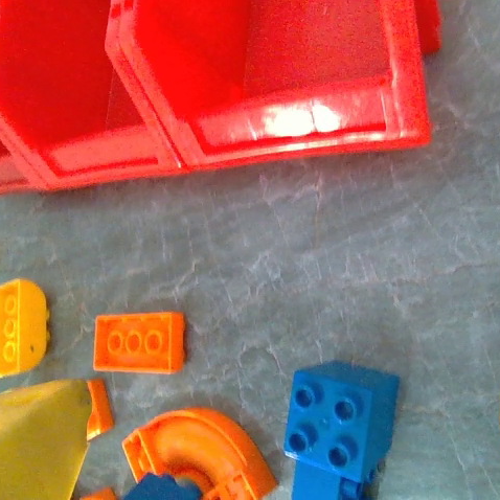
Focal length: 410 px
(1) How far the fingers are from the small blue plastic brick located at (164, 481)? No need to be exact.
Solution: roughly 14 centimetres
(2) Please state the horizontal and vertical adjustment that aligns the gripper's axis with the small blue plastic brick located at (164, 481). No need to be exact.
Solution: left by 6 centimetres, then down by 11 centimetres
